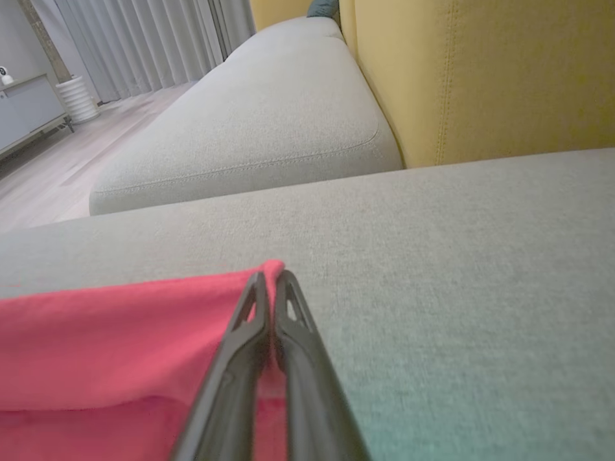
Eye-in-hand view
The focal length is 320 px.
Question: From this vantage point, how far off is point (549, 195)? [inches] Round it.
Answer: 10 inches.

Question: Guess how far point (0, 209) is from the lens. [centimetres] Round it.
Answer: 150 centimetres.

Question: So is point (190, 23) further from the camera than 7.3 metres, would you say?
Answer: No.

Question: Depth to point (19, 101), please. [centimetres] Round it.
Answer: 215 centimetres.

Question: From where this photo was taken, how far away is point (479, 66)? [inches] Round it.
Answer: 15 inches.

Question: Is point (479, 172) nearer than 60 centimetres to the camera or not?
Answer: Yes.

